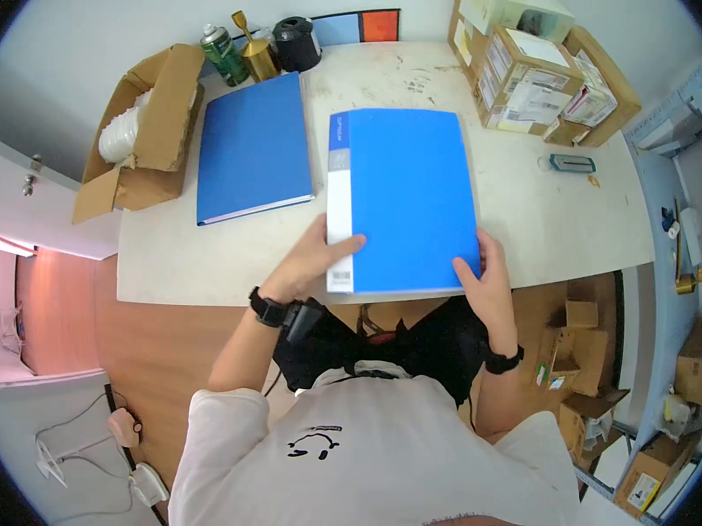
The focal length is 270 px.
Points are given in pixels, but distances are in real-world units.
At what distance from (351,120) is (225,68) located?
345 mm

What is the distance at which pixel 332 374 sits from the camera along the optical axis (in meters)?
0.539

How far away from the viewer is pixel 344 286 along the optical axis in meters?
0.369

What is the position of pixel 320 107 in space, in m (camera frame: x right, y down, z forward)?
(-0.063, -0.310, 0.471)

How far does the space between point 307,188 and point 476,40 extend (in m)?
0.453

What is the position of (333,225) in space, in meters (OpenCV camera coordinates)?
(-0.026, -0.054, 0.387)

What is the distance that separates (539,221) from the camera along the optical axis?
0.391 metres

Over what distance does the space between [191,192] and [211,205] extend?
2.60 inches

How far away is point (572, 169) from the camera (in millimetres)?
389

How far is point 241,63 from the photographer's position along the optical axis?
44.3cm

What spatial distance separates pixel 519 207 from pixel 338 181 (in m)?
0.322

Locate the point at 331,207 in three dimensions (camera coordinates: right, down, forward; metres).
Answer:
(-0.030, -0.083, 0.396)

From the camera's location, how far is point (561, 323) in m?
0.873

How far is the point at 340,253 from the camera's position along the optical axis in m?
0.372

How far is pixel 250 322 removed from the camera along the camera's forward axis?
338mm

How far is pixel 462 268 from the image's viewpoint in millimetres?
366

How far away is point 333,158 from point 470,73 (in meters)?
0.378

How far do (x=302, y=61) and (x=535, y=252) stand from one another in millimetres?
620
